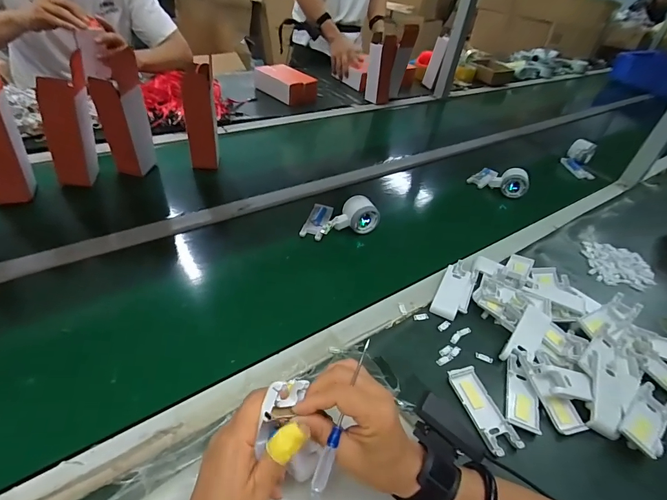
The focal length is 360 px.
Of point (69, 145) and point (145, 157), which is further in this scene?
point (145, 157)

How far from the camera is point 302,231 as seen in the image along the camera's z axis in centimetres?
66.4

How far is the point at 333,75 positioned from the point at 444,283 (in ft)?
3.56

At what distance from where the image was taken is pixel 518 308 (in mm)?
541

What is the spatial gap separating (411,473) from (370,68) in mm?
1181

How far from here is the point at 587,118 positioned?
1.32 meters

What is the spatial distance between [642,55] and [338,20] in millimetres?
1492

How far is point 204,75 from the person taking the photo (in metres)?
0.68

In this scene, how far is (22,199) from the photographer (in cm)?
63.5

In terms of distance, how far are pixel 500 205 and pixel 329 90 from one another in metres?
0.75

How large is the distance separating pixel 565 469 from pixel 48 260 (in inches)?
29.73

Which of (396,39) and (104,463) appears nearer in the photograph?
(104,463)

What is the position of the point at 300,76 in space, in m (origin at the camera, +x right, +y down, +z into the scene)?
(-0.105, -0.557, 1.162)

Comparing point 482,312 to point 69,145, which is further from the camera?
point 69,145

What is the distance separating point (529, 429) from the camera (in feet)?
1.45

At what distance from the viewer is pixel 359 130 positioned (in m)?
1.34

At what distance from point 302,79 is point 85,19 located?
573 mm

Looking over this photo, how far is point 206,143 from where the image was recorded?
768 mm

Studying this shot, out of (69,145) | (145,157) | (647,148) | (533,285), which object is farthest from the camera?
(647,148)

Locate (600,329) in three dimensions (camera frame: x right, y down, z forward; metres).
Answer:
(0.397, 0.118, 0.538)

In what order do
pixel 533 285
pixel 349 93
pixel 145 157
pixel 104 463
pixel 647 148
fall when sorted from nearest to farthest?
1. pixel 104 463
2. pixel 533 285
3. pixel 145 157
4. pixel 647 148
5. pixel 349 93

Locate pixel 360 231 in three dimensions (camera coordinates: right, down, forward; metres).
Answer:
(0.051, -0.035, 0.689)

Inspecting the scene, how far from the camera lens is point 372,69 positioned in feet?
3.85
